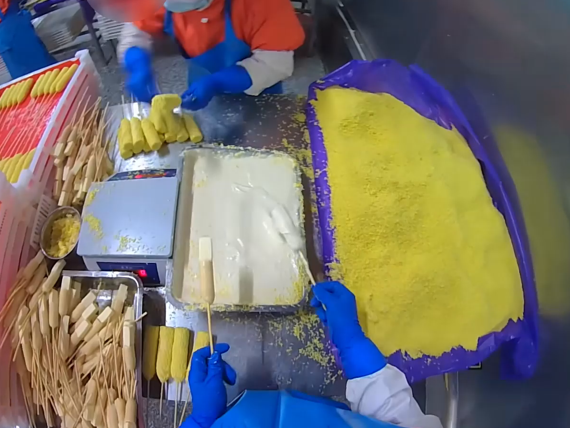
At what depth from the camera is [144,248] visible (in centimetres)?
54.2

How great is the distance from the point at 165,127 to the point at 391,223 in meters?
0.66

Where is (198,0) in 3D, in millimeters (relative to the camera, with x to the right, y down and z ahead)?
(-175, -473, 498)

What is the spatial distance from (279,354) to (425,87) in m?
1.03

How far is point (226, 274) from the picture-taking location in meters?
0.59

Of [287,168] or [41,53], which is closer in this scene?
[287,168]

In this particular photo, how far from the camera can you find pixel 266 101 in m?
0.91

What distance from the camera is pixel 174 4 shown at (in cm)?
49.1

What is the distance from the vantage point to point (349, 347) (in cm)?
45.0

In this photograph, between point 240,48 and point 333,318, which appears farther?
point 240,48

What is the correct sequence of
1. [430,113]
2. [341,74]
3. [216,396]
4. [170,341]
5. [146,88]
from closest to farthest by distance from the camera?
[216,396]
[170,341]
[146,88]
[341,74]
[430,113]

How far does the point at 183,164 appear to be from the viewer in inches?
25.78

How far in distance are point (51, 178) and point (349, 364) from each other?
86.2 cm

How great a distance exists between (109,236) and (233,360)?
38.3 centimetres

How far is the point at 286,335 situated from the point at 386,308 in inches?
9.07

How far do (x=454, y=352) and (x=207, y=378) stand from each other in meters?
0.57

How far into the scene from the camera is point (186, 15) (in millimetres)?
612

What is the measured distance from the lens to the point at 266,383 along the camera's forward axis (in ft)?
1.85

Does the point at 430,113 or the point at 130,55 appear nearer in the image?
the point at 130,55

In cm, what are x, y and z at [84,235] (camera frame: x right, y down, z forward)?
(-43.6, 4.2, 53.1)

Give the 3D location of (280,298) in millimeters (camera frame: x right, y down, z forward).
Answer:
(-8, 173, 586)

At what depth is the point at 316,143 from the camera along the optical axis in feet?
2.60

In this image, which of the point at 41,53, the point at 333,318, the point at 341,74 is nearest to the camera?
the point at 333,318
